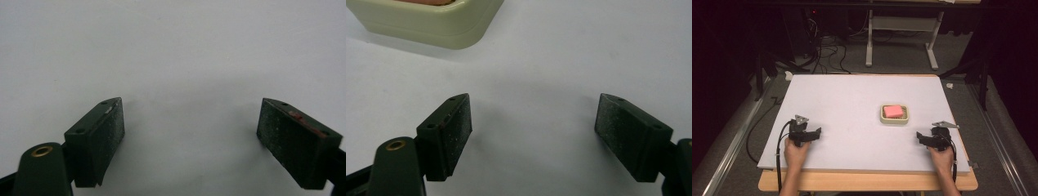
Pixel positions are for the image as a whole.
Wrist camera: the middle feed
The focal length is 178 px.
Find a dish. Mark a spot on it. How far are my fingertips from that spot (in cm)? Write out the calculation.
Where the fingertips would meet: pixel (532, 108), depth ≈ 11.2 cm
Dish: pixel (427, 25), depth ≈ 12.9 cm
Forward = object depth - fingertip depth = 12.9 - 11.2 = 1.7 cm
Right of the fingertips ≈ -7.6 cm
Down from the fingertips ≈ -6.0 cm
Straight-line distance = sqrt(forward^2 + right^2 + down^2) = sqrt(1.7^2 + (-7.6)^2 + (-6.0)^2) = 9.8 cm
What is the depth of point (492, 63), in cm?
13.4
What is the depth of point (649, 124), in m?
0.061
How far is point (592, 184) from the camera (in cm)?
9.1
